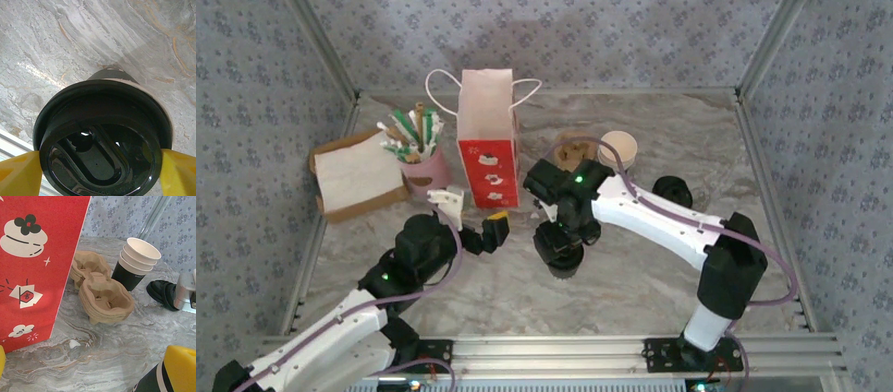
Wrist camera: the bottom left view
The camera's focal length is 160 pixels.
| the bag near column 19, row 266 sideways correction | left by 6.4 cm |
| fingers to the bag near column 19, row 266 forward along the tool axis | 8.5 cm |
